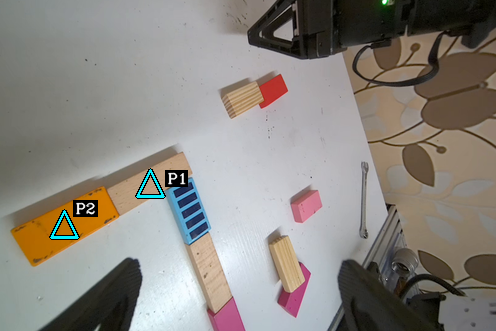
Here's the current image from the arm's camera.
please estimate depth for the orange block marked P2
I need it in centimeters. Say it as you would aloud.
Fifteen centimetres

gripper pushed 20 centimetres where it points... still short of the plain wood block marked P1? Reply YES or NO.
NO

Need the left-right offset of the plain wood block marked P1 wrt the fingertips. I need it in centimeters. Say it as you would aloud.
Nine centimetres left

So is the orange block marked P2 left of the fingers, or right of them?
Left

